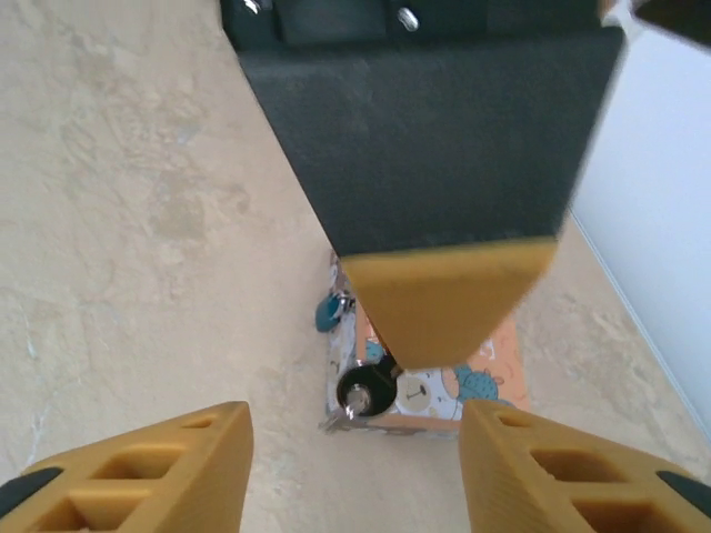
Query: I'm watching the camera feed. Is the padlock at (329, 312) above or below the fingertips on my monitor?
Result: above
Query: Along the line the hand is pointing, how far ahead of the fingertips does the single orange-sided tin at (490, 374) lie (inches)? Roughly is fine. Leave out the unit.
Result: 7
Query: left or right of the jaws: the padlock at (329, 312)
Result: left
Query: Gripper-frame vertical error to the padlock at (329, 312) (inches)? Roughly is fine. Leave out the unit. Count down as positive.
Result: 4
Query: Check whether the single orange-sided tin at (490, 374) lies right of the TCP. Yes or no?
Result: yes
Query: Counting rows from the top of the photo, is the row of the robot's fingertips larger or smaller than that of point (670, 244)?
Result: larger
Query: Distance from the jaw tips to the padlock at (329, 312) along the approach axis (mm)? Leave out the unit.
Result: 212
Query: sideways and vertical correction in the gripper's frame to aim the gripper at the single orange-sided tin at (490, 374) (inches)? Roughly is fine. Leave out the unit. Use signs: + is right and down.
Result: [4, 5]
